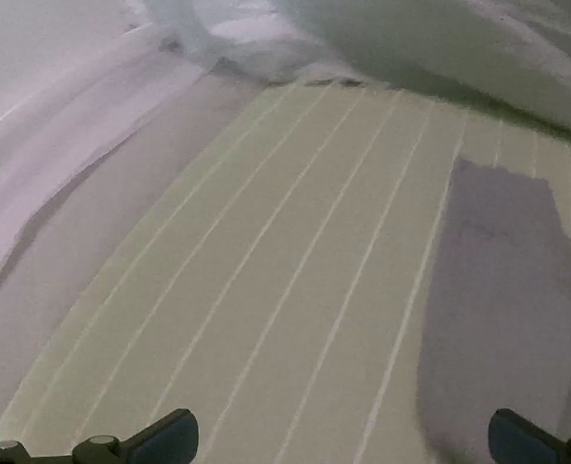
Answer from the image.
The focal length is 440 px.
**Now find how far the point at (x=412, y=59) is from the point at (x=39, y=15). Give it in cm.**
roughly 45.1 centimetres

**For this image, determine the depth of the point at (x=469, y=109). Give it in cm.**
Its depth is about 43.6 centimetres.

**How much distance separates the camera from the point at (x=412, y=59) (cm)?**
The point at (x=412, y=59) sits about 42.7 centimetres away.

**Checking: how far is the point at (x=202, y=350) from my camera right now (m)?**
0.255 metres from the camera.

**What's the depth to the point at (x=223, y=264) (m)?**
0.302 metres from the camera.

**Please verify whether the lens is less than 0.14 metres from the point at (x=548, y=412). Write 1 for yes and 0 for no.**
0

